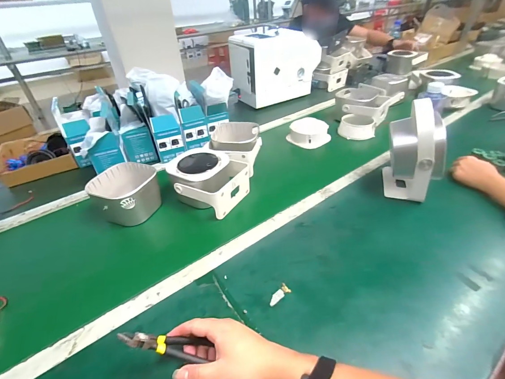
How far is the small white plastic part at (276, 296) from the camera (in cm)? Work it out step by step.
Edge pixels: (269, 304), (283, 291)
Real span: about 3.4 cm
Apparent span = sqrt((283 - 269)^2 + (304 - 291)^2) = 19 px
Focal length: about 260 px
Depth = focal length * real span / apparent span = 260 * 3.4 / 19 = 46.5 cm
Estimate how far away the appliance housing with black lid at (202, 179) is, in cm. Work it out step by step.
Edge pixels: (170, 161), (244, 197)
Real span: about 22.0 cm
Apparent span = sqrt((244 - 170)^2 + (197 - 161)^2) = 82 px
Depth = focal length * real span / apparent span = 260 * 22.0 / 82 = 69.8 cm
